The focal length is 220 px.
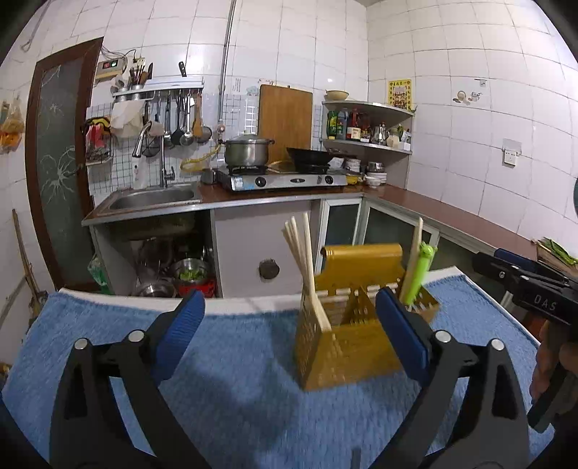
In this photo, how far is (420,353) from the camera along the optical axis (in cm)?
6.1

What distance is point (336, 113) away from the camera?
159.3 cm

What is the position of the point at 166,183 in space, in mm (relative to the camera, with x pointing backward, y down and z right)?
(-1180, -279, -732)

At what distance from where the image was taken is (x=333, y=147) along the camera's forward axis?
1756mm

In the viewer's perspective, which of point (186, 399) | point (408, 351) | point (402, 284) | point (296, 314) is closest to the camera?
point (408, 351)

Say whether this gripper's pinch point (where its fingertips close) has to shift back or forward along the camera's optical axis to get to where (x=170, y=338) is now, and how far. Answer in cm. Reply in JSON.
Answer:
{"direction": "back", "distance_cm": 5.9}

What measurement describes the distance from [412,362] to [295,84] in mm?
1791

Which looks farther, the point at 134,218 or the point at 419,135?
the point at 419,135

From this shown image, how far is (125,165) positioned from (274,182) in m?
0.980

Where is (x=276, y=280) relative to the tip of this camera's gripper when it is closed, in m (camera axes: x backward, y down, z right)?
(-1.199, 0.272, -0.072)

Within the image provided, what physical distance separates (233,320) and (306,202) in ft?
3.101

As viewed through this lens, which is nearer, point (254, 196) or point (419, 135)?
point (254, 196)

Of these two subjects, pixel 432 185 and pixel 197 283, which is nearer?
pixel 197 283

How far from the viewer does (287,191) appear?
44.22 inches

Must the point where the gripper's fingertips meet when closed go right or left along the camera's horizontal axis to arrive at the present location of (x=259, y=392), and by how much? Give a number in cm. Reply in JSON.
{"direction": "left", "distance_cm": 3.5}

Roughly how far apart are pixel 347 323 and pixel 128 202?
1.125 metres

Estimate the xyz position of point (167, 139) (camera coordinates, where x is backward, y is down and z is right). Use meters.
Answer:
(-1.094, -0.531, -0.708)

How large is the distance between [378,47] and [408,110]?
2.682ft

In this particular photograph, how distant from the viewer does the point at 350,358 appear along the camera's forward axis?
0.204 meters

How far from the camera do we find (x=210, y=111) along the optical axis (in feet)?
4.050

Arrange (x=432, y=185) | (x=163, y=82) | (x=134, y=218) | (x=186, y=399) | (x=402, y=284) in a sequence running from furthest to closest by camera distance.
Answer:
1. (x=432, y=185)
2. (x=163, y=82)
3. (x=134, y=218)
4. (x=402, y=284)
5. (x=186, y=399)

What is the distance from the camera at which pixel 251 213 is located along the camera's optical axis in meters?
1.067

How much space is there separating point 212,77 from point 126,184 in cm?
89.7

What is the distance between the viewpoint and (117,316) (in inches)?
11.10

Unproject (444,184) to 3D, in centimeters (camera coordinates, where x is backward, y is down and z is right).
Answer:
(-130.5, -33.1, 112.6)

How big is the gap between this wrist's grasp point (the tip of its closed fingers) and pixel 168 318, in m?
0.072

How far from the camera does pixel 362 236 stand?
1.378 metres
